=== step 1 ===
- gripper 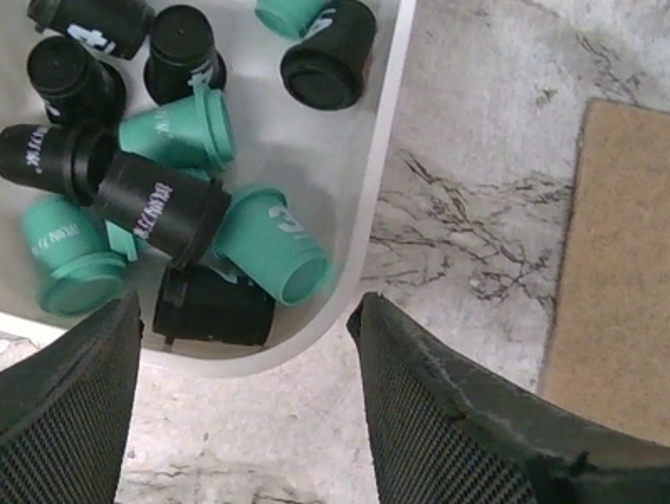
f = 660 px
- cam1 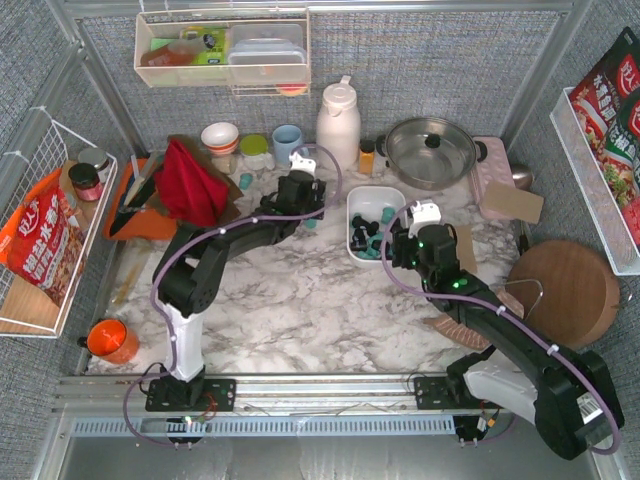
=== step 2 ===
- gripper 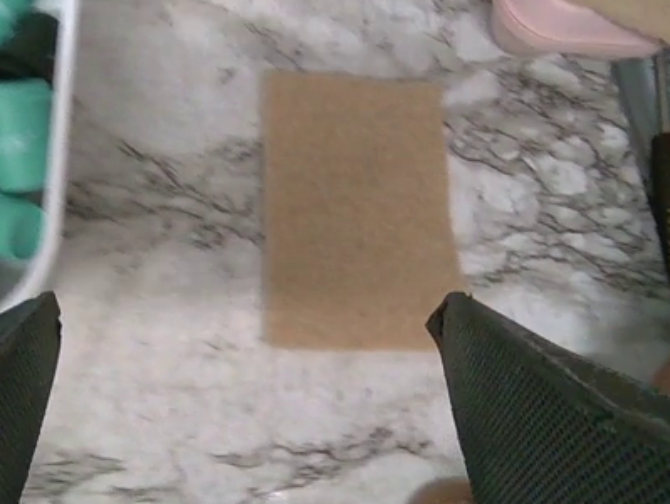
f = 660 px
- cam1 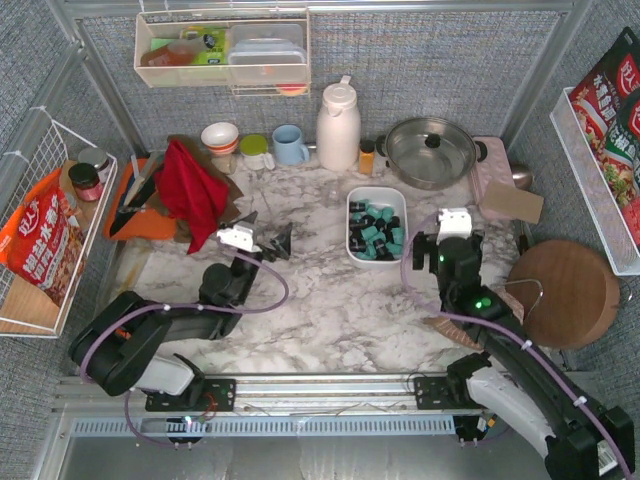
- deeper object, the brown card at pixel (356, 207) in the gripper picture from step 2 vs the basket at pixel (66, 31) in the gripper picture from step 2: the brown card
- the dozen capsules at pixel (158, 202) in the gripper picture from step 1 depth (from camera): 22.2 cm
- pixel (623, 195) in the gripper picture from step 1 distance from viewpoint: 29.8 cm
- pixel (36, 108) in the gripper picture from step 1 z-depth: 28.0 cm
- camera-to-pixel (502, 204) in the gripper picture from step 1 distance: 29.9 cm
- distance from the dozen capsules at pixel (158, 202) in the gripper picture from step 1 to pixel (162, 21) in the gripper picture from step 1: 8.1 cm
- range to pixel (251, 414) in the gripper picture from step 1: 26.9 cm
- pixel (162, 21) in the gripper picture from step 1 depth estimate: 25.2 cm
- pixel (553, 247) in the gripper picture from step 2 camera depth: 37.2 cm
